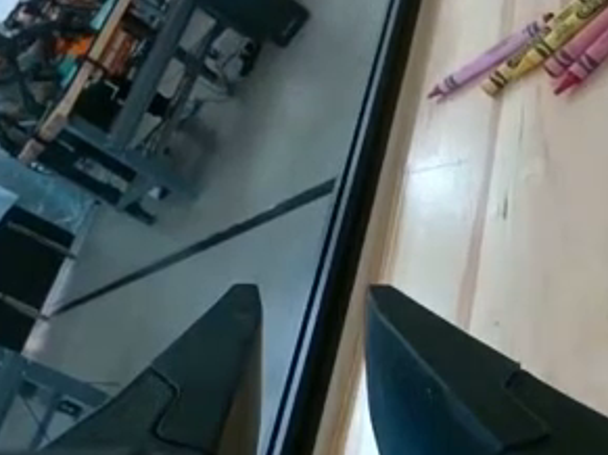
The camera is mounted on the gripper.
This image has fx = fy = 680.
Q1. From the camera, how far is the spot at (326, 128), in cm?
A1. 277.9 cm

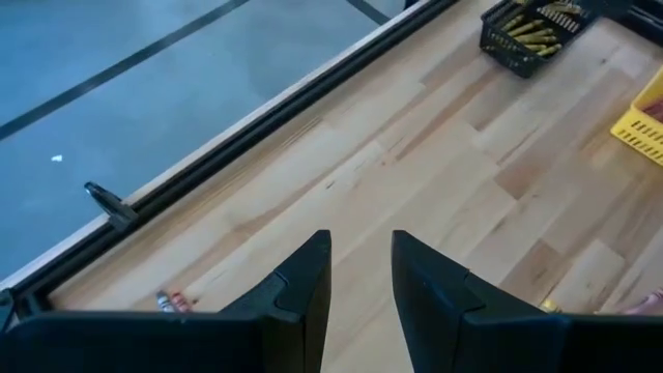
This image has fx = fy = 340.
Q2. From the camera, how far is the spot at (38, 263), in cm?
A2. 35.5 cm

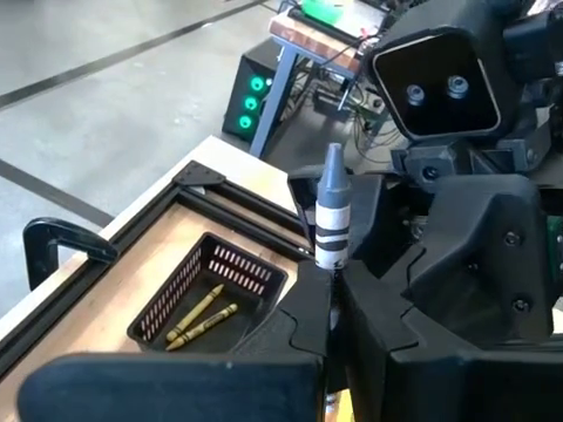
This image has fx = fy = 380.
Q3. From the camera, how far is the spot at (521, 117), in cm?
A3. 14.1 cm

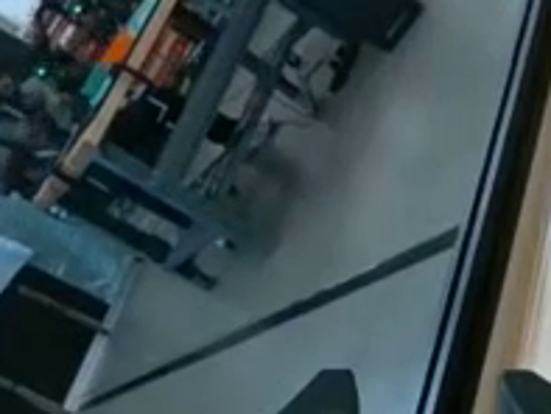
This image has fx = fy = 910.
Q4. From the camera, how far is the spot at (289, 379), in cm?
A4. 289.9 cm

